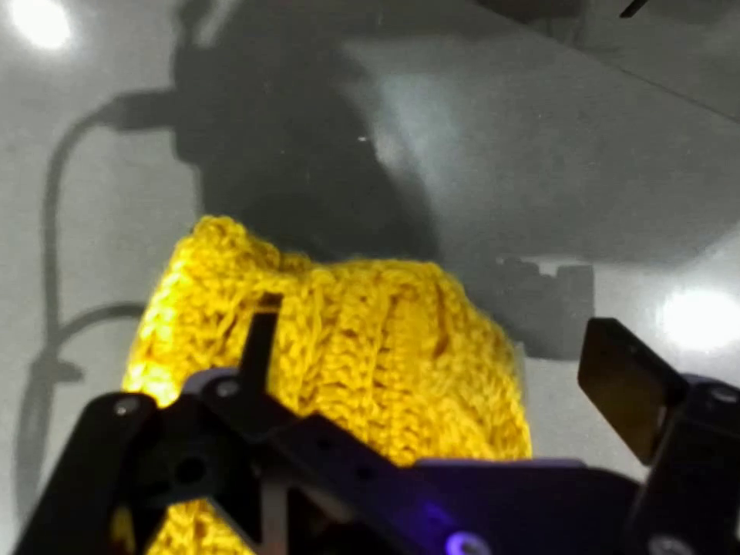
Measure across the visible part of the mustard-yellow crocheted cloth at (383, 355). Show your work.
Real size ≈ 12.8 cm
Edges: (151, 297), (519, 390)
Apparent size = √((519 - 151)² + (390 - 297)²) = 380 px
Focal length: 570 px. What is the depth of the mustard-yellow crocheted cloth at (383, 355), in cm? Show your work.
Depth = focal length × real size / apparent size = 570 × 12.8 / 380 = 19.2 cm
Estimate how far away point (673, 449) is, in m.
0.09
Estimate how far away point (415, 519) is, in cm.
7.3
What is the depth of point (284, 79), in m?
0.24
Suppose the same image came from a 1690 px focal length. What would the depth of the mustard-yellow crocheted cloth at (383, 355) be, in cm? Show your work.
Depth = focal length × real size / apparent size = 1690 × 12.8 / 380 = 56.9 cm
